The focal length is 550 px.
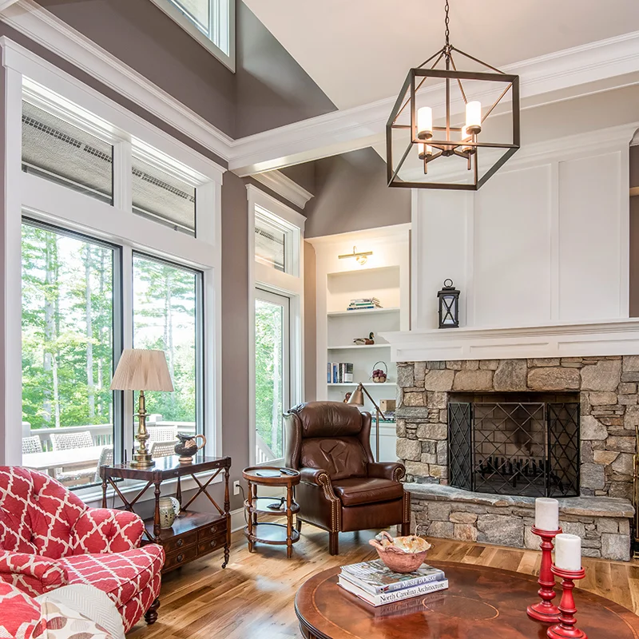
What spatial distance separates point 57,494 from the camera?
8.62ft

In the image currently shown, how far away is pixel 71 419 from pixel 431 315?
3.00m

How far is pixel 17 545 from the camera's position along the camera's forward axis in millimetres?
2350

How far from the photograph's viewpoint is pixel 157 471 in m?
3.13

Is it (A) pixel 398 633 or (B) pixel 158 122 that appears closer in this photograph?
(A) pixel 398 633

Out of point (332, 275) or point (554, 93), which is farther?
point (332, 275)

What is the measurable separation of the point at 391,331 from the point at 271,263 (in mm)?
1532

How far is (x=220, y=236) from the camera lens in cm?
456

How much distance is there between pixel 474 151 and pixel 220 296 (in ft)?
8.70

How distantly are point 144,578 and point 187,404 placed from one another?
200cm

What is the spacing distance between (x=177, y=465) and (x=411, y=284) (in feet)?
8.72

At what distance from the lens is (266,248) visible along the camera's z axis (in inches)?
218

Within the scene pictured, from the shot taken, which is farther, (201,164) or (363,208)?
(363,208)

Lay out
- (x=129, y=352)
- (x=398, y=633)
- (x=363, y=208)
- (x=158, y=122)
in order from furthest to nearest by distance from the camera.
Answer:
(x=363, y=208) > (x=158, y=122) > (x=129, y=352) > (x=398, y=633)

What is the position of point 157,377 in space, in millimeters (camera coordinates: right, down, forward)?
(-981, 351, 3307)

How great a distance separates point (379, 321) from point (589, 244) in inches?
94.1

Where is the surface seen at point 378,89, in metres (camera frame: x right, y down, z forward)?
(0.41, -1.60, 3.79)

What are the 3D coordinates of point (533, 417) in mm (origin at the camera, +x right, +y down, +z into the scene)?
(1819, 830, 4625)

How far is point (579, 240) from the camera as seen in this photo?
14.2ft

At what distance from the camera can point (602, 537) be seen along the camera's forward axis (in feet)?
12.6

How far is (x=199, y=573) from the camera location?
3.47 m

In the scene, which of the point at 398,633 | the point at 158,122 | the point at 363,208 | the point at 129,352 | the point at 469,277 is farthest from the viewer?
the point at 363,208

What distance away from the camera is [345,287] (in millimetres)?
6297
